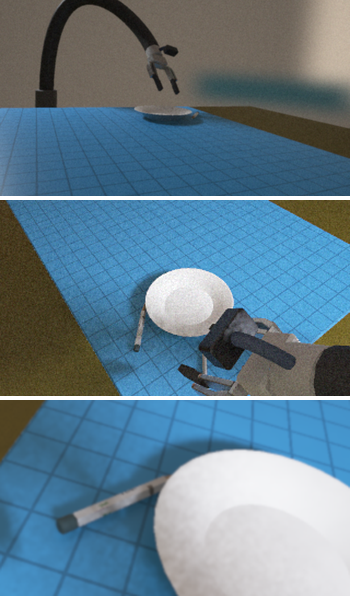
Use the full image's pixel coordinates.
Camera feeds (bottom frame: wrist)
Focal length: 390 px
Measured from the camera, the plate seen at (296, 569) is 278 mm away.
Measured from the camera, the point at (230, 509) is 299 mm away.
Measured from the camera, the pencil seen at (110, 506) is 261 mm away.
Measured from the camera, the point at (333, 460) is 384 mm away.
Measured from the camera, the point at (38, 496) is 261 mm away.
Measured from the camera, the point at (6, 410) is 1367 mm away.
